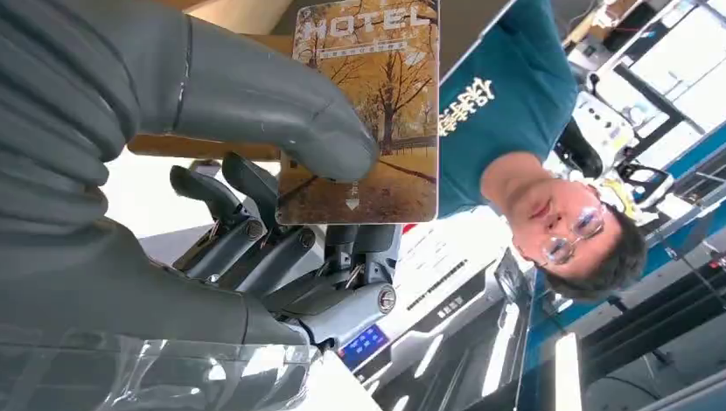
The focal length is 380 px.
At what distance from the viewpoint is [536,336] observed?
11.415 feet

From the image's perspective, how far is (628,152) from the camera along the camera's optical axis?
5.667 feet

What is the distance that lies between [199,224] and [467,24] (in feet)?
2.040

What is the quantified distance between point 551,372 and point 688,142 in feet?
9.668

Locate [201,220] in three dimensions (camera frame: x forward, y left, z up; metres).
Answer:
(0.742, 0.316, -0.030)

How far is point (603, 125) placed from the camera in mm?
1697

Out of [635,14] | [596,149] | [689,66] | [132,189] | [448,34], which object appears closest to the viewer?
[448,34]

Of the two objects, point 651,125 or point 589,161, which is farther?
point 651,125

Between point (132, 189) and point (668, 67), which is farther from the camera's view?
point (668, 67)

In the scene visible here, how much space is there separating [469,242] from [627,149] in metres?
3.821

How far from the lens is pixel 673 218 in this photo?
3.241 m

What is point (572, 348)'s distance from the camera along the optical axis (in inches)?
109.17

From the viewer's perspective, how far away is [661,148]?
4.022m

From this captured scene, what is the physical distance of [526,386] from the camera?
279.4cm

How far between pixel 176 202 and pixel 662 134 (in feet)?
16.171

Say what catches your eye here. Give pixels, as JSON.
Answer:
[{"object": "card", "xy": [371, 101]}]

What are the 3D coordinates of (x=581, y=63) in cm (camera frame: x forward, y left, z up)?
(239.1, -139.0, 90.7)

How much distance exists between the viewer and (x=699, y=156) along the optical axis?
3.684 meters
